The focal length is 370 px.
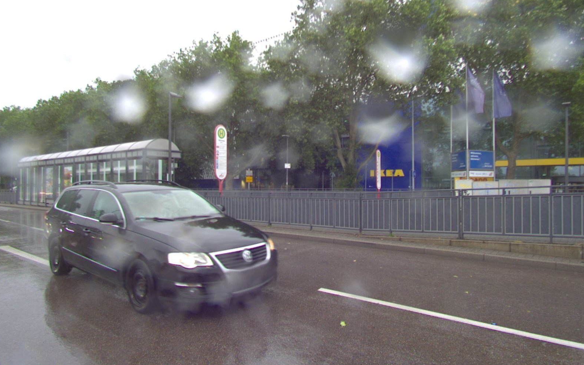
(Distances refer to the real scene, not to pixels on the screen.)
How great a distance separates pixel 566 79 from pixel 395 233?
1089 inches

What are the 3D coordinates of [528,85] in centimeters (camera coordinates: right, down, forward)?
(1899, -758, 3051)

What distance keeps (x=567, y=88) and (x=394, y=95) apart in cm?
1412

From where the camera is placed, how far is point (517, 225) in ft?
22.3

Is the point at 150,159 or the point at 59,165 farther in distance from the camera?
the point at 59,165

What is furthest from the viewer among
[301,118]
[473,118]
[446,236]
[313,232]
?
[473,118]

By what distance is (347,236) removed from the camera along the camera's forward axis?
8522mm

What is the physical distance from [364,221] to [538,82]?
2723 centimetres

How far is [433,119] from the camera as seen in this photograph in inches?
1417

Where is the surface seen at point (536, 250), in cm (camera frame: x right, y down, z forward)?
(416, 112, 652)

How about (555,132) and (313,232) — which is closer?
(313,232)

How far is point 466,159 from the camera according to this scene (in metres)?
30.1

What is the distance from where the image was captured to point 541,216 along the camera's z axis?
661 cm

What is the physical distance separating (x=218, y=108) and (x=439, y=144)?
2264 centimetres

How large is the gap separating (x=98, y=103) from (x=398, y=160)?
46.5 meters

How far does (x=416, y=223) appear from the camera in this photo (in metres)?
7.87

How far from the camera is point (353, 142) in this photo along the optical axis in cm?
3627

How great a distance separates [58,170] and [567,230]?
22.3 meters

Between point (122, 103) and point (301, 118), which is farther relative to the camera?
point (122, 103)

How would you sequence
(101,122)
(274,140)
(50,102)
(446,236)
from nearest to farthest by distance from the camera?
(446,236), (274,140), (101,122), (50,102)

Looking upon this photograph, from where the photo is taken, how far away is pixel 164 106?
127ft

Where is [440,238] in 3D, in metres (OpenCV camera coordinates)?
(2.99, 1.09, 7.62)

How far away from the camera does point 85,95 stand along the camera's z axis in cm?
6247
